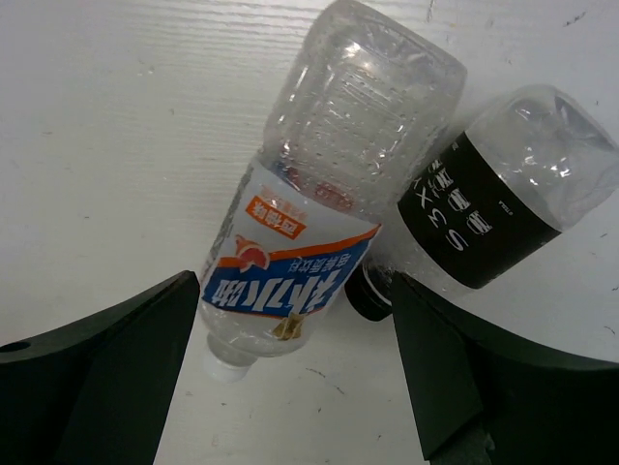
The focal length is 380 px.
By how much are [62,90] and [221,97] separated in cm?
9.0

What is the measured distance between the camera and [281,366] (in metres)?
0.267

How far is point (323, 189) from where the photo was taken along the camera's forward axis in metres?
0.147

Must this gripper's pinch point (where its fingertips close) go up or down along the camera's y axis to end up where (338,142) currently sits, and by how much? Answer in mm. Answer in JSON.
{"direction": "up", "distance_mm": 52}

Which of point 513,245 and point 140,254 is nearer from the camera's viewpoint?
point 513,245

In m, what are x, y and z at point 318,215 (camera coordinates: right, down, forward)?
(0.004, -0.009, 0.150)

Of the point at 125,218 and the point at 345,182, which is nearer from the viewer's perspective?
the point at 345,182

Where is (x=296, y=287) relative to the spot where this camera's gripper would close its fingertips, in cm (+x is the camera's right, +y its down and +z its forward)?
(0.1, 0.5, 1.5)

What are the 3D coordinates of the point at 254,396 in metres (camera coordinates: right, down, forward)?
(-0.041, 0.118, 0.281)

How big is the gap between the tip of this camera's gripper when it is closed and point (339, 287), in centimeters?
3.3

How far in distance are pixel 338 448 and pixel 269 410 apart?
63mm

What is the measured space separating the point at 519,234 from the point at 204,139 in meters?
0.162

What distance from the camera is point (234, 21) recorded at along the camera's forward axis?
0.602 feet

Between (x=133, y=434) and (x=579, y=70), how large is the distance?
23.0 cm

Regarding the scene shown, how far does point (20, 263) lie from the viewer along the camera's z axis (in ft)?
0.836

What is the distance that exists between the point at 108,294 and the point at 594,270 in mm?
305

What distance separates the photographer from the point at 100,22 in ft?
0.623

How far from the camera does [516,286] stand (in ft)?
0.733

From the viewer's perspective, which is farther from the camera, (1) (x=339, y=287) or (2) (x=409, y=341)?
(1) (x=339, y=287)

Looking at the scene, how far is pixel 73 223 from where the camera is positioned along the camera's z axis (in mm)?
238

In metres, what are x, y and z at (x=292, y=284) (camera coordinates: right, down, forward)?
(-0.007, 0.020, 0.164)

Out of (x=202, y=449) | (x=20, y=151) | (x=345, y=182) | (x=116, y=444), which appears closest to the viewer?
(x=116, y=444)

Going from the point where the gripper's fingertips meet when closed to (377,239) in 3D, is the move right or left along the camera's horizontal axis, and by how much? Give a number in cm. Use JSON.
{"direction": "right", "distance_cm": 4.0}

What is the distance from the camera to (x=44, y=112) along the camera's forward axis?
21.1 cm

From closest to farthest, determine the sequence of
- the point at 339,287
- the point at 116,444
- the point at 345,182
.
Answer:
the point at 116,444, the point at 345,182, the point at 339,287

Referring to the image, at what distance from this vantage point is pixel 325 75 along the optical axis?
133 millimetres

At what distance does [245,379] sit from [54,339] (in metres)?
0.211
